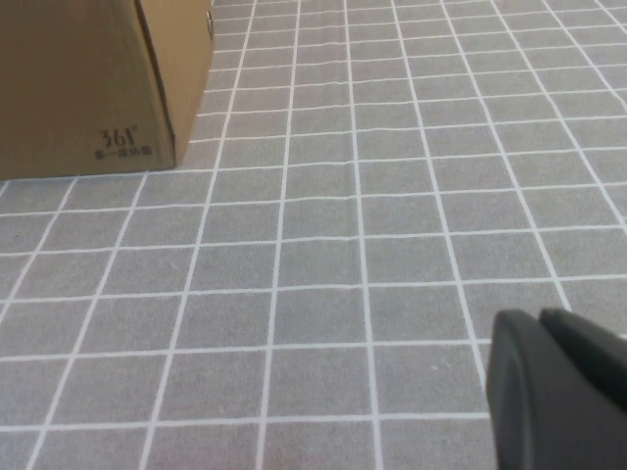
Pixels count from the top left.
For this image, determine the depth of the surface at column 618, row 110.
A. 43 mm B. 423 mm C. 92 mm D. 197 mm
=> B.
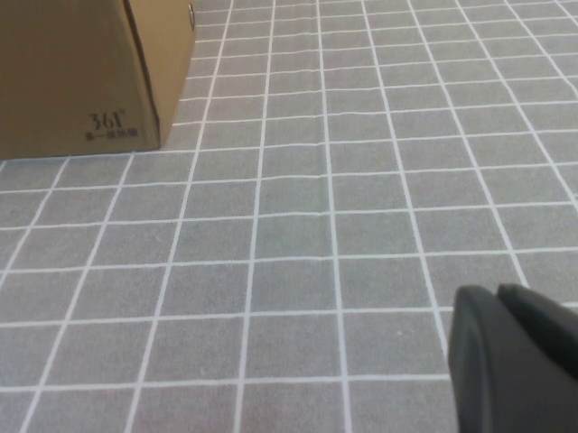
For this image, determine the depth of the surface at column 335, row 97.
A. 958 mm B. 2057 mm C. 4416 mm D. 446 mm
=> D.
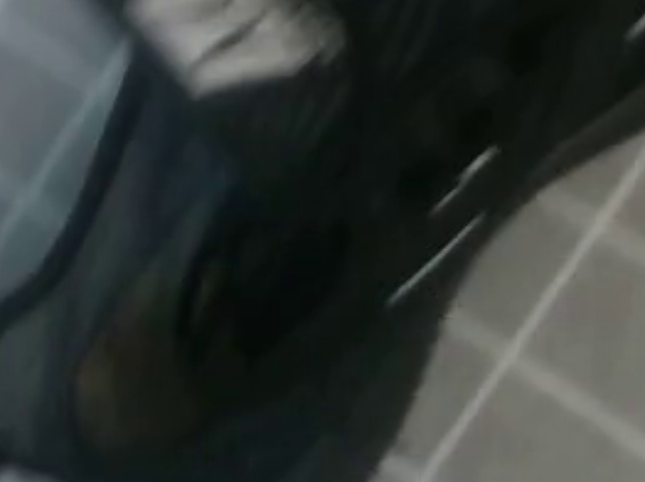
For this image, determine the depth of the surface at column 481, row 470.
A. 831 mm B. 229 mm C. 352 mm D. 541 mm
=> C.
